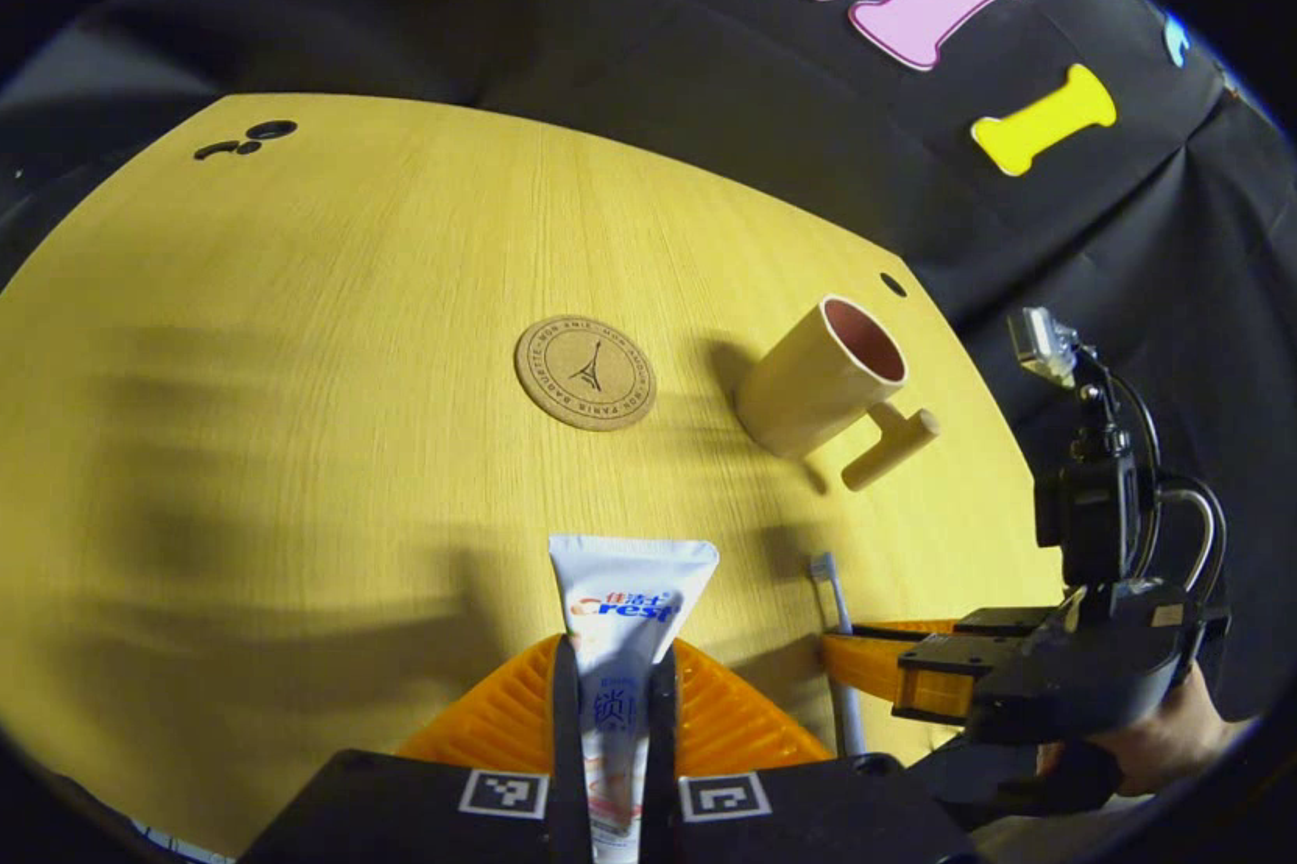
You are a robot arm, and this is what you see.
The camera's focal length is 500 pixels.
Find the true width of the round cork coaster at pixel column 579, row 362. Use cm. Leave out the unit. 10
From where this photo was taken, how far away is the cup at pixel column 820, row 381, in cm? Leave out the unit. 28
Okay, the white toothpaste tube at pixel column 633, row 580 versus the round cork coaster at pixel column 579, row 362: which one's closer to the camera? white toothpaste tube
